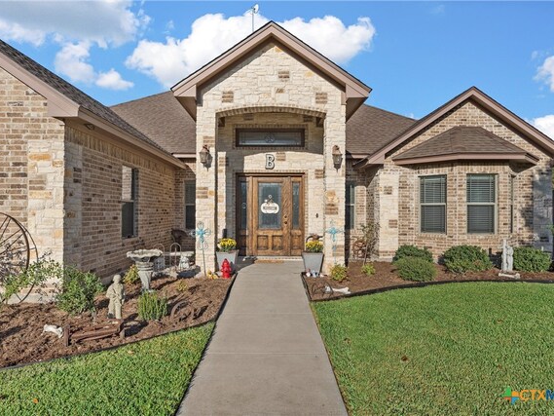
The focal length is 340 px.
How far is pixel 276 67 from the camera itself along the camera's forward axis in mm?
8945

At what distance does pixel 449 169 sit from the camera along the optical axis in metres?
10.3

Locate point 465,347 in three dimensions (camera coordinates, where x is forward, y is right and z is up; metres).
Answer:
(4.63, 2.54, -1.87)

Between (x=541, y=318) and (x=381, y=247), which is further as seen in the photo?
(x=381, y=247)

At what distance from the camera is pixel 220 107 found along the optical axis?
8961 millimetres

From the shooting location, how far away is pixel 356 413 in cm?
319

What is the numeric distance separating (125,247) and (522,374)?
855 cm

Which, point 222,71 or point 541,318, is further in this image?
point 222,71

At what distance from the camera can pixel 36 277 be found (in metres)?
5.97

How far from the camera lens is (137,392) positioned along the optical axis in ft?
11.4

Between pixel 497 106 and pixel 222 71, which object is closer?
pixel 222 71

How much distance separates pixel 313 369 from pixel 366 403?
2.85 feet

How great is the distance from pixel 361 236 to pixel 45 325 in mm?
9636

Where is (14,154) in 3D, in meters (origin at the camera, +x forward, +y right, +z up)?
(6.49, -5.03, 1.03)

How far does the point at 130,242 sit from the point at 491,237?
1028 centimetres

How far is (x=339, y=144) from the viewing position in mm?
9009

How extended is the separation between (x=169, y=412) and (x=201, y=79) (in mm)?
7547

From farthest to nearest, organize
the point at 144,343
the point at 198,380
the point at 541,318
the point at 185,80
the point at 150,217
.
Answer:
the point at 150,217, the point at 185,80, the point at 541,318, the point at 144,343, the point at 198,380

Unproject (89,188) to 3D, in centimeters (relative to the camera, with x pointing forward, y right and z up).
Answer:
(733, -405, 42)

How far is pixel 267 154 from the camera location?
36.8 ft

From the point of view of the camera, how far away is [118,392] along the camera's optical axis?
3461mm

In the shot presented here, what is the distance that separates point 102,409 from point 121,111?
15871 millimetres

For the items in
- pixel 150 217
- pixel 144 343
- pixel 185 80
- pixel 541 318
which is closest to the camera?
pixel 144 343
